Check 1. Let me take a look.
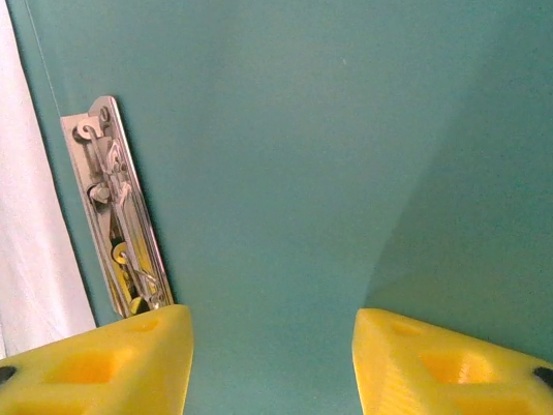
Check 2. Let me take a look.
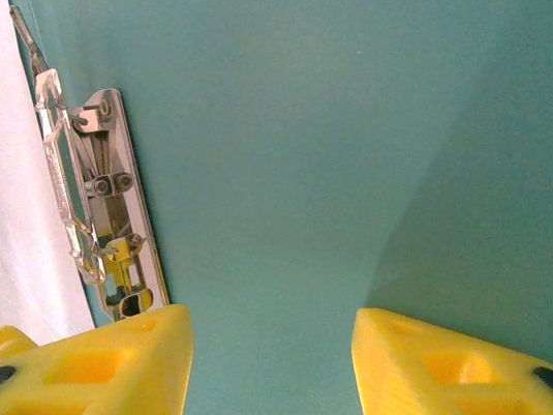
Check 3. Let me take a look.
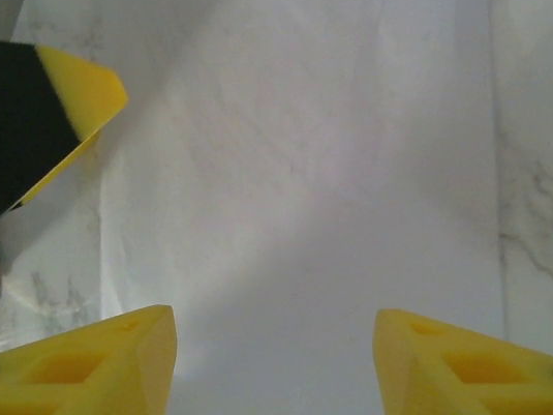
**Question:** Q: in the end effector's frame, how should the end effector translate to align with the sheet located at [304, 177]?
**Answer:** Right by 11 millimetres and up by 3 millimetres

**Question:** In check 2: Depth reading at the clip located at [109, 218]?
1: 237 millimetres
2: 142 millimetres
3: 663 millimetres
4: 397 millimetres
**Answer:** 2

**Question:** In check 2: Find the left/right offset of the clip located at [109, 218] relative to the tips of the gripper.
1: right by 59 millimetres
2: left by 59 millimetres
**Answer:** 2

